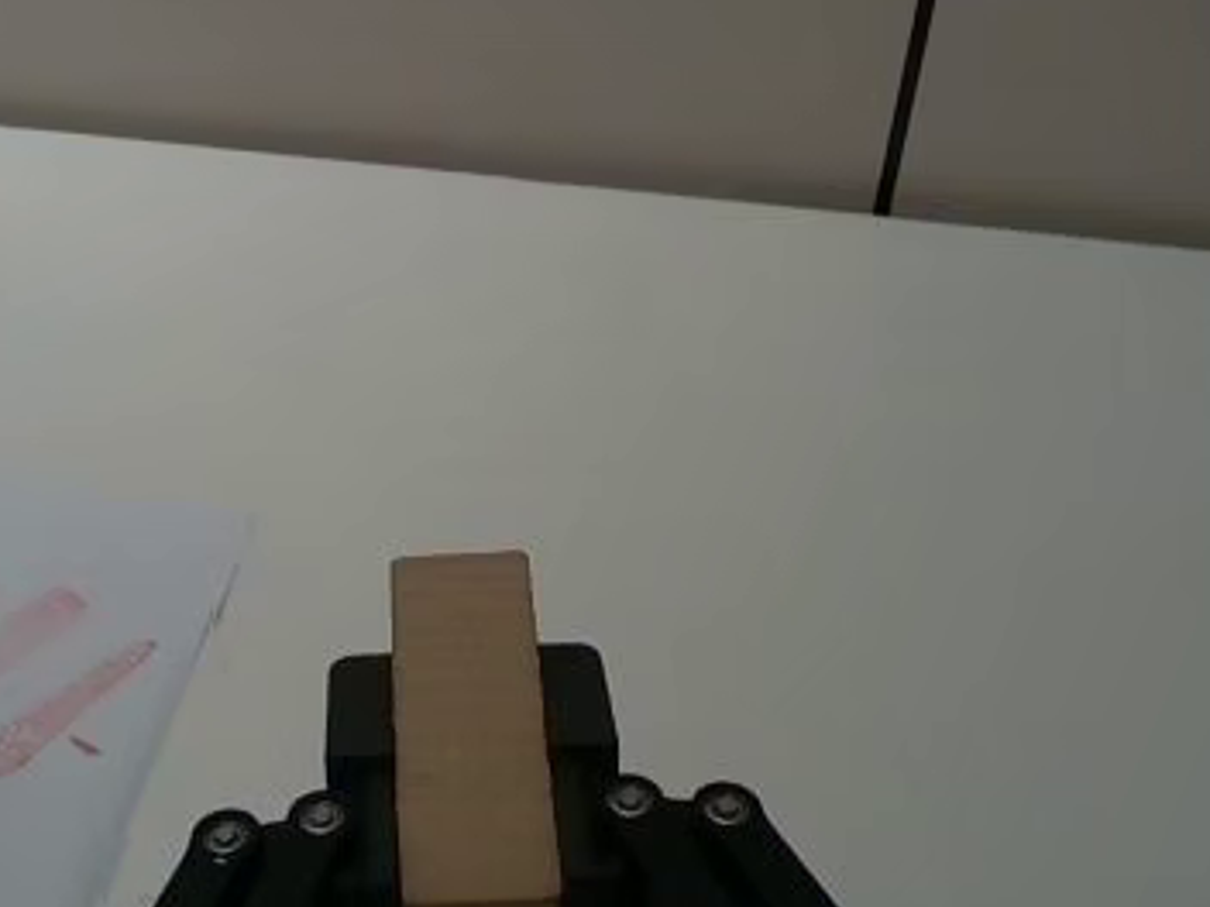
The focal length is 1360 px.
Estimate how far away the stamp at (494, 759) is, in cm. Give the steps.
Physical size ~ 1.7 cm
Edge pixels: (395, 764), (550, 757)
Apparent size = sqrt((550 - 395)**2 + (764 - 757)**2) = 155 px
Distance = focal length * physical size / apparent size = 1360 * 1.7 / 155 = 14.9 cm
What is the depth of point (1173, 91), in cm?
33.9
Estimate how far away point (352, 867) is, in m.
0.144
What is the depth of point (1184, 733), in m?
0.267
